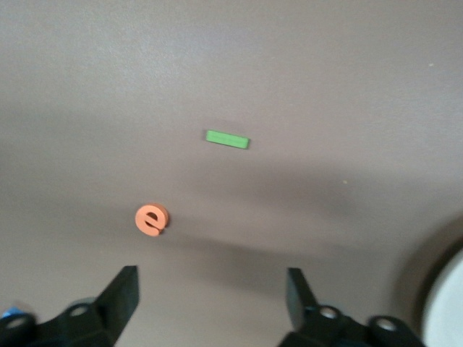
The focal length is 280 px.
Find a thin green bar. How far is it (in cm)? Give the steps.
Location: (214, 136)
Opposite edges: (206, 134), (248, 144)
Apparent span = sqrt((248 - 206)^2 + (144 - 134)^2) = 43 px
Physical span: about 3.3 cm
Depth = focal length * physical span / apparent span = 280 * 3.3 / 43 = 21.5 cm
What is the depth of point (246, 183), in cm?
22.8
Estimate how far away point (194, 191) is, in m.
0.23
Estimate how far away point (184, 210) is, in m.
0.23
